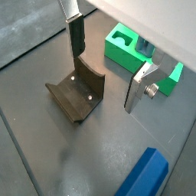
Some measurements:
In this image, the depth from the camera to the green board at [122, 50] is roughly 36.6 centimeters.
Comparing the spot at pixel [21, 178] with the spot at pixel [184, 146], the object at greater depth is the spot at pixel [184, 146].
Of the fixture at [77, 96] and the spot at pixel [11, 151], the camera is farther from the fixture at [77, 96].
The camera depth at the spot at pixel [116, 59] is 39.9 centimeters.
